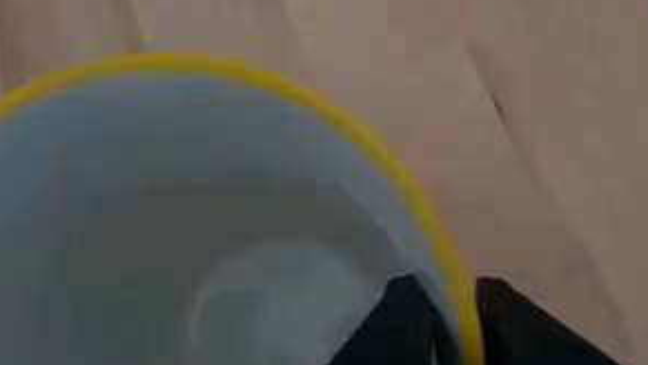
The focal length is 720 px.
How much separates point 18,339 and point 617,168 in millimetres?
151

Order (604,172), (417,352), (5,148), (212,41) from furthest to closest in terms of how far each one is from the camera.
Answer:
(212,41), (604,172), (5,148), (417,352)

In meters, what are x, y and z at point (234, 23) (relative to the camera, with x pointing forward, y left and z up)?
(0.234, 0.028, 0.051)

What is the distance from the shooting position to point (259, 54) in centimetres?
22.8

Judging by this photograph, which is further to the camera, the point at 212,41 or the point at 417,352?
the point at 212,41

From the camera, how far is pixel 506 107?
20.5 centimetres

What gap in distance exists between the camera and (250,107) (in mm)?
112

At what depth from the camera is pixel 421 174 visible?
0.204 metres

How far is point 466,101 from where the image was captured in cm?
20.8

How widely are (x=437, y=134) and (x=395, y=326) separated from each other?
0.127 meters

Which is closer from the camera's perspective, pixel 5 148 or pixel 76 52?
pixel 5 148

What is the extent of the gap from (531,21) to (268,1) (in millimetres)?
83

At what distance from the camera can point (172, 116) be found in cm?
11.8

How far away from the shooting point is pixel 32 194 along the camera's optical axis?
0.402 ft

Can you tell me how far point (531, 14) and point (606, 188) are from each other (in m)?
0.058

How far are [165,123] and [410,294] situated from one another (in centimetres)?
5.0

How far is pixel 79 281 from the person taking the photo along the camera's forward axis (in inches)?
5.33

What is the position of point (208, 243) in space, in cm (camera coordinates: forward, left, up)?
(14.5, 2.2, -1.2)

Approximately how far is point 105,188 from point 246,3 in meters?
0.122

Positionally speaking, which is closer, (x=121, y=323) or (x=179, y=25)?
(x=121, y=323)

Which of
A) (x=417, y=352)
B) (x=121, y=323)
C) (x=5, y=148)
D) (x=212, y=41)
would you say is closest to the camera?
(x=417, y=352)

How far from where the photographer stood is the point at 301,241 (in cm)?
14.5

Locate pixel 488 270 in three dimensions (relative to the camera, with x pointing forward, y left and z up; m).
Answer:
(0.192, -0.045, -0.024)
